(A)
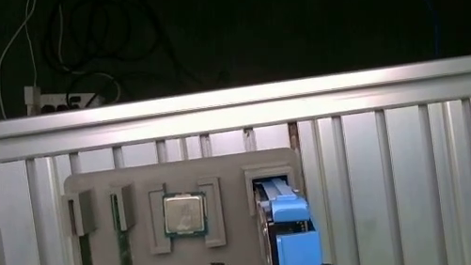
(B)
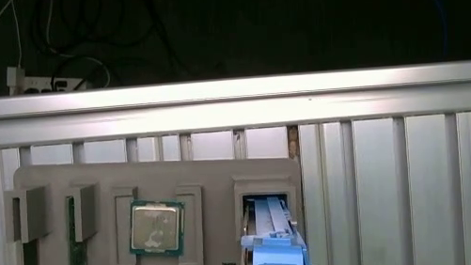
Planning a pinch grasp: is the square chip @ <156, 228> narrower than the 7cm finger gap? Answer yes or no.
yes
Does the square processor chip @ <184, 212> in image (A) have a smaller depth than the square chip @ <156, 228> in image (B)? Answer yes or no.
no
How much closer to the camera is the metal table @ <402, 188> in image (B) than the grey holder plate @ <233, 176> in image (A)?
4.5cm
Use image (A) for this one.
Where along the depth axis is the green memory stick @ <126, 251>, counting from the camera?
31.5cm
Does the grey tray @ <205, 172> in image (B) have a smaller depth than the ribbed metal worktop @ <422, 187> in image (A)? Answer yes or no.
yes
